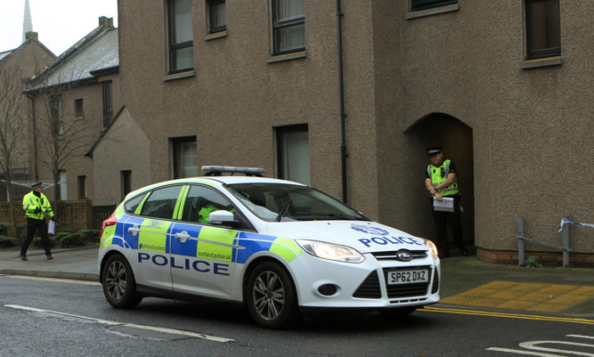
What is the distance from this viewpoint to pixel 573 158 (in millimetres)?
11797

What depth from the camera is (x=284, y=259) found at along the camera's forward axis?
7.24 m

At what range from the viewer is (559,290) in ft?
31.6

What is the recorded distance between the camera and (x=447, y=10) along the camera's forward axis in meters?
14.0

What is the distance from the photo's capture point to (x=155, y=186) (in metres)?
9.43

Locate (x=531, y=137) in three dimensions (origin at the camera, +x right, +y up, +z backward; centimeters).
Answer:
(370, 65, -1216)

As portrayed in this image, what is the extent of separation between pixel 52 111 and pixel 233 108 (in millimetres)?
10280

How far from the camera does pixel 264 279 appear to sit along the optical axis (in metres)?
7.51

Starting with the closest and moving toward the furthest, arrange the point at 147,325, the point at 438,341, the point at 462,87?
the point at 438,341 < the point at 147,325 < the point at 462,87

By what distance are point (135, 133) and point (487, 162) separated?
10.2m

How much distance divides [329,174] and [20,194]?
25.4m

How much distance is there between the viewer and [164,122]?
18781mm

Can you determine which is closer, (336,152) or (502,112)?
(502,112)

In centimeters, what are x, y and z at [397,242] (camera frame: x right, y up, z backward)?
(98, -63, -754)

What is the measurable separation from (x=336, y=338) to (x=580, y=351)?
2.11 metres

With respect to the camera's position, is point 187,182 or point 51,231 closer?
point 187,182

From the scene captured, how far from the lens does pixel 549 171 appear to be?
12023 millimetres

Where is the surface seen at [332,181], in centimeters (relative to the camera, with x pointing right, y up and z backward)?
(70, -5, -1517)

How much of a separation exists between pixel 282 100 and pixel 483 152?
4.74 m

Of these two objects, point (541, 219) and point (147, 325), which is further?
point (541, 219)

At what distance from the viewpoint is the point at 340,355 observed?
248 inches

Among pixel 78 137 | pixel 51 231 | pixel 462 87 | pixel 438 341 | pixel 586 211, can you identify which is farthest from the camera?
pixel 78 137

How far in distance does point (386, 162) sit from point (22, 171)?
30361 millimetres
